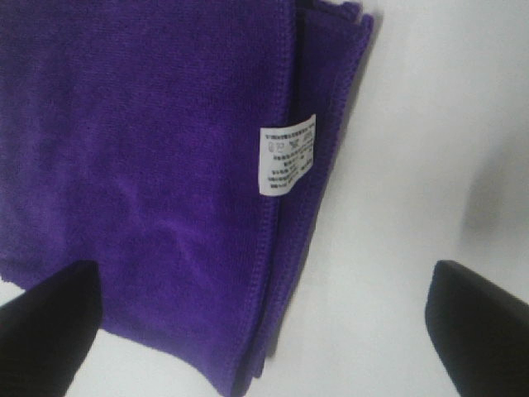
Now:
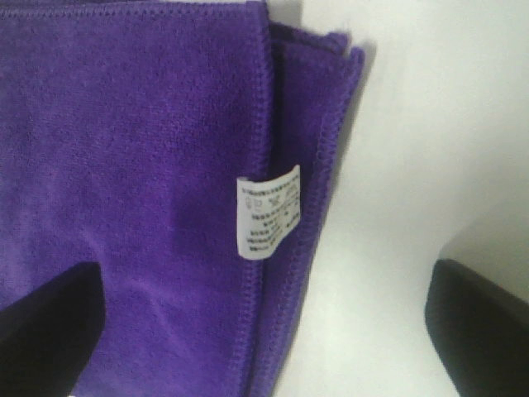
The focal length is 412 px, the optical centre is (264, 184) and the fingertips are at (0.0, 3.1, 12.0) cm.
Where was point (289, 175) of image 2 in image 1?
[307, 122]
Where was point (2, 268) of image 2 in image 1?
[35, 215]
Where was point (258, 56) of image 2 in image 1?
[284, 21]
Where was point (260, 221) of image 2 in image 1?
[281, 161]
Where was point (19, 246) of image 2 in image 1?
[54, 194]
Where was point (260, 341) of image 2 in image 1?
[274, 271]
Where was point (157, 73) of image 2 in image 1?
[193, 35]
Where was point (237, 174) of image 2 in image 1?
[260, 125]
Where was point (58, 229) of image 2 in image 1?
[93, 177]
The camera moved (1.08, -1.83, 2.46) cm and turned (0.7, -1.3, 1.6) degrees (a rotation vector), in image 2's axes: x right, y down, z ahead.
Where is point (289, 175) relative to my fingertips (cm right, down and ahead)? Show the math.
Same point in image 1: (307, 122)
Lens distortion: small
Corrected for the turn = (307, 122) rotated by (-0.7, 1.3, -1.6) degrees = (315, 126)
Parallax in y = 126 - 175 = -49 px
Pixels from centre = 126 - 184 = -58 px
Depth = (focal length · move down - pixels from centre · move ahead) / parallax = (412 · (-1.83) - (-58) · 2.46) / (-49) = (-753.96 - (-142.68)) / (-49) = -611.28 / (-49) = 12.5 cm
Right of the camera = (x - centre x) · depth / focal length = (289 - 264) · 12.5 / 412 = 0.8 cm
Down from the camera = (y - centre y) · depth / focal length = (175 - 184) · 12.5 / 412 = -0.3 cm
Offset = (right, down, depth) - fingertips = (0.8, -0.3, 12.5) - (0.0, 3.1, 12.0) = (0.8, -3.4, 0.5) cm
Would closing now pinch that exact spot? no
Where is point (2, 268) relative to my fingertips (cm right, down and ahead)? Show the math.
Same point in image 1: (35, 215)
Lens distortion: small
Corrected for the turn = (35, 215) rotated by (-0.7, 1.3, -1.6) degrees = (48, 226)
Parallax in x = 48 - 2 = 46 px
Pixels from centre = 48 - 264 = -216 px
Depth = (focal length · move right - pixels from centre · move ahead) / parallax = (412 · 1.08 - (-216) · 2.46) / 46 = (444.96 - (-531.36)) / 46 = 976.32 / 46 = 21.2 cm
Right of the camera ≈ -13.3 cm
Down from the camera ≈ 4.3 cm
Offset = (right, down, depth) - fingertips = (-13.3, 4.3, 21.2) - (0.0, 3.1, 12.0) = (-13.3, 1.2, 9.2) cm
Would closing now pinch that exact spot? no
